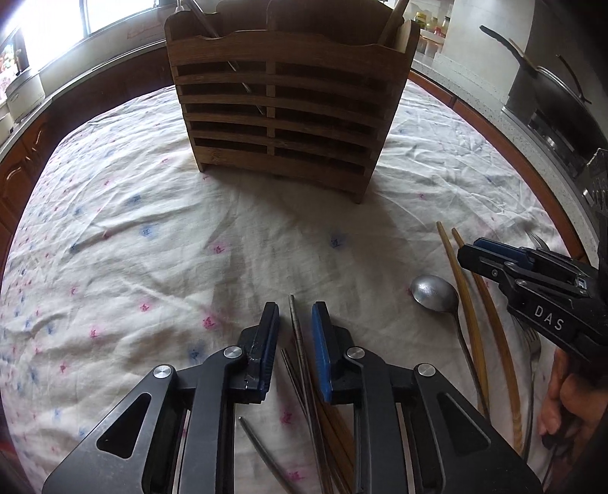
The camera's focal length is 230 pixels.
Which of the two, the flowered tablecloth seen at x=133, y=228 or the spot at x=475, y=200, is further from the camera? the spot at x=475, y=200
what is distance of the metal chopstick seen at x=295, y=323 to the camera roughly 12.2 centimeters
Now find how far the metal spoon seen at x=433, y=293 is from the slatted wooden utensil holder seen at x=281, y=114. roughly 14.9 centimeters
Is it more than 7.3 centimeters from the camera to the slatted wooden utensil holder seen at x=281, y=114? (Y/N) Y
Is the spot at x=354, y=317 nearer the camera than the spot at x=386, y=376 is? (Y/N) N
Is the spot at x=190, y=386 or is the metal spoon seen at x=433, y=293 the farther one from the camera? the metal spoon seen at x=433, y=293
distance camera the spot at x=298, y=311 roughly 12.7 centimeters
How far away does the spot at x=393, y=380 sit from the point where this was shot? roughly 6.7 centimeters
